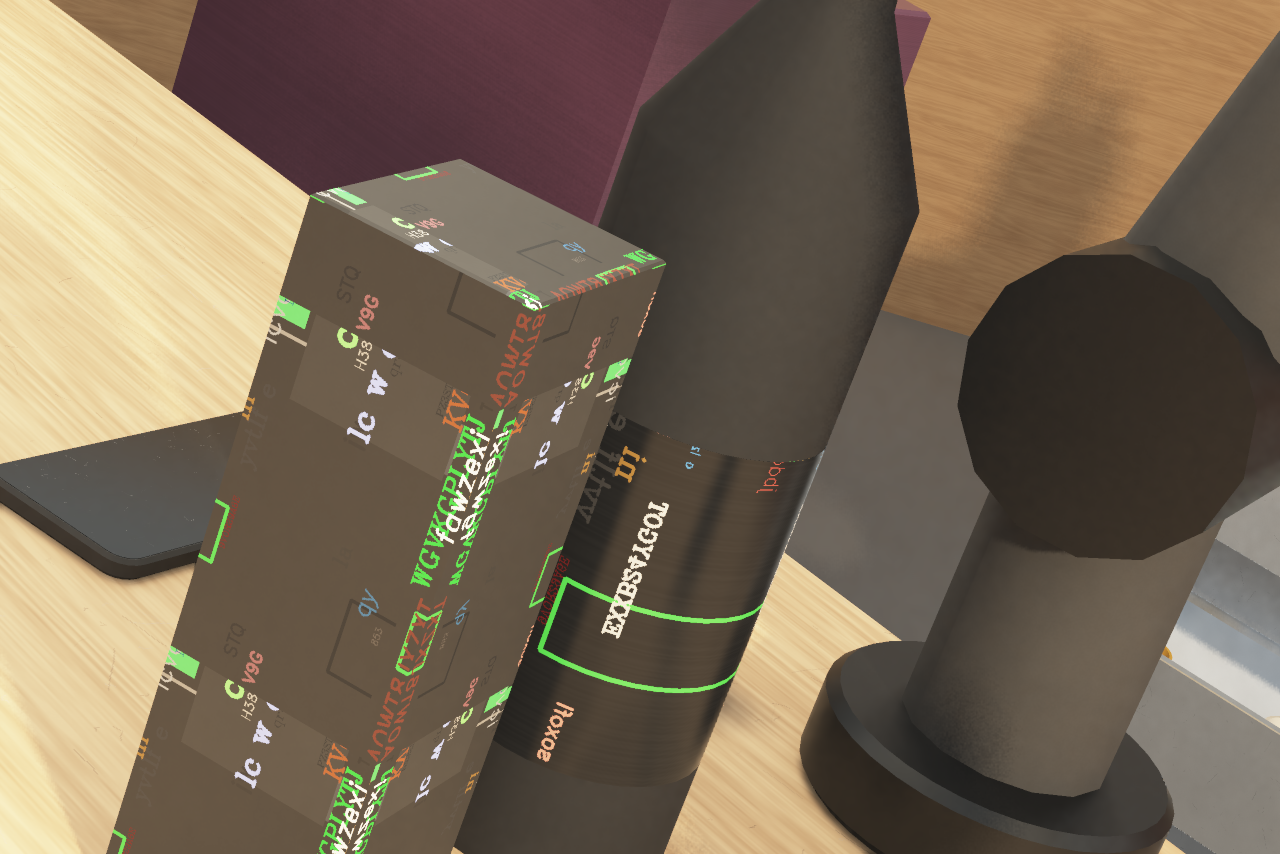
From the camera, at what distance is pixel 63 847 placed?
785 mm

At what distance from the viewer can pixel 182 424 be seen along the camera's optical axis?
105.1 cm

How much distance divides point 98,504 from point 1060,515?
1.100ft

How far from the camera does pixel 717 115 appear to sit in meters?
0.78

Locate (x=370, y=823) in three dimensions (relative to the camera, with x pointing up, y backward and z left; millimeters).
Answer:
(-107, -741, 73)

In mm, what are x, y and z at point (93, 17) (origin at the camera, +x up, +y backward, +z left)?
(647, -4340, 863)

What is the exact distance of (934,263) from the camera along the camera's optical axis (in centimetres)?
462.6

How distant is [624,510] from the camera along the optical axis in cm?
80.6

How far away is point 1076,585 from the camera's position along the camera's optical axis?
36.11 inches

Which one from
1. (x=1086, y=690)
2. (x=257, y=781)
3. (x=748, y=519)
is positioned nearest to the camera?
(x=257, y=781)

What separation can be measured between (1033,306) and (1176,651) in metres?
1.99

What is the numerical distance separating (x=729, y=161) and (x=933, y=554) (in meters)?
3.00

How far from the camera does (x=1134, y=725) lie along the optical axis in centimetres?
249.8

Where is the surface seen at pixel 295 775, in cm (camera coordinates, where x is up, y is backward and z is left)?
(-9.3, -73.6, 9.2)

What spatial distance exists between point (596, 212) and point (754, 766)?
4.490 ft

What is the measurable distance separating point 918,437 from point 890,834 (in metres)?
3.22

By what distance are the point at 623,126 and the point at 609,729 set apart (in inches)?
58.55

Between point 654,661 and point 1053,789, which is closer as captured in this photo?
point 654,661

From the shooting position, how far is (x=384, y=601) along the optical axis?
0.71 m

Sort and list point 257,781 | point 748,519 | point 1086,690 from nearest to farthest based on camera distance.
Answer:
1. point 257,781
2. point 748,519
3. point 1086,690

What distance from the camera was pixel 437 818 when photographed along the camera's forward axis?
788 mm

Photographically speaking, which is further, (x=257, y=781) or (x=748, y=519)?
(x=748, y=519)
